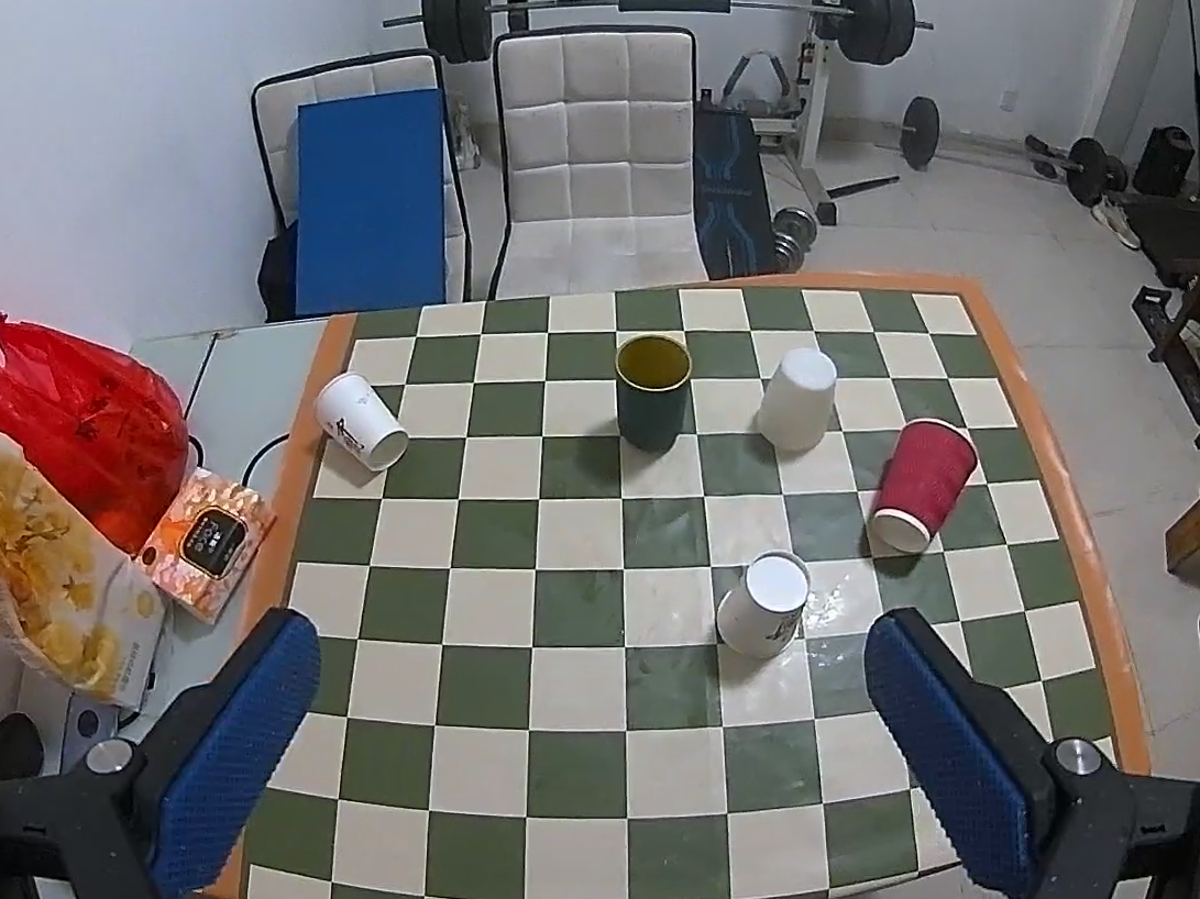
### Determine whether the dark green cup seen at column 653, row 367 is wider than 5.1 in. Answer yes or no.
no

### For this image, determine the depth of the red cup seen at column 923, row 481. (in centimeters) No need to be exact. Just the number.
59

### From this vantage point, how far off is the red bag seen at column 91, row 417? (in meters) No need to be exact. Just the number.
0.57

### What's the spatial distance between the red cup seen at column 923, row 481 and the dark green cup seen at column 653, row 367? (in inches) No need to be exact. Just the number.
11

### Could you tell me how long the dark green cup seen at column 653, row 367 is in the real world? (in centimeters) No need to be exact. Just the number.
12

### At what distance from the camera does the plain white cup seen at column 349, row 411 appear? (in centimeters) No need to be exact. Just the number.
67

